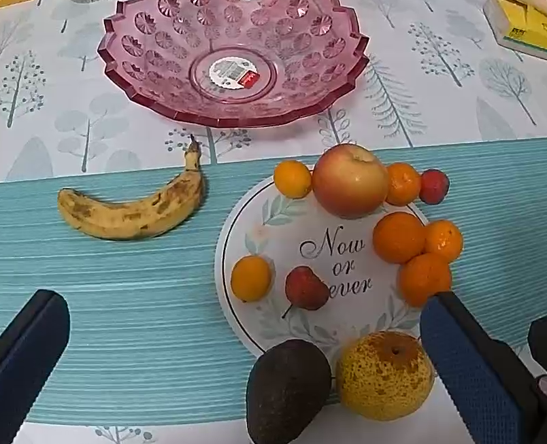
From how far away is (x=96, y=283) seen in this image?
0.323 metres

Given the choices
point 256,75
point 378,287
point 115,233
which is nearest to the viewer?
point 115,233

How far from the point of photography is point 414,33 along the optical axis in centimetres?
52.2

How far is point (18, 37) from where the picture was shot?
456mm

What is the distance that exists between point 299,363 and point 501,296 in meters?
0.218

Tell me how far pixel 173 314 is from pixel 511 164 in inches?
15.59

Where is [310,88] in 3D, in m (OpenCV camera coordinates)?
(0.039, -0.134, 0.406)

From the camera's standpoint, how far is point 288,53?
0.457m

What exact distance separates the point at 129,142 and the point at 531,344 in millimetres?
376

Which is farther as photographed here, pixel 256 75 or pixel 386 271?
pixel 256 75

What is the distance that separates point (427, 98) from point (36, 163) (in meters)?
0.443

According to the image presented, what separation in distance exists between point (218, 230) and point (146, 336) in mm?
110

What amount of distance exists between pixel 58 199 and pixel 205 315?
0.163 metres

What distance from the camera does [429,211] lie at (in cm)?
38.9

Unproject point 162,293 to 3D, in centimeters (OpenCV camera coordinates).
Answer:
(-8.9, 5.9, 32.7)

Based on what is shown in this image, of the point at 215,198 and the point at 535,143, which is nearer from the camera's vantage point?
the point at 215,198

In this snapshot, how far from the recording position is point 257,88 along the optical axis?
43.8 centimetres

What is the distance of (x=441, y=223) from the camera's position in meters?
0.347

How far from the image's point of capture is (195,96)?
42.2 centimetres

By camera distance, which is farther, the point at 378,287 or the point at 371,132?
the point at 371,132

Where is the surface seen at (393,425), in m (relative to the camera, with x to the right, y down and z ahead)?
(0.097, 0.162, 0.295)

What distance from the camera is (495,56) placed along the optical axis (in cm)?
52.3

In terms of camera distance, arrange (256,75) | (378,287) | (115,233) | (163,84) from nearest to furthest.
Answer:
1. (115,233)
2. (378,287)
3. (163,84)
4. (256,75)
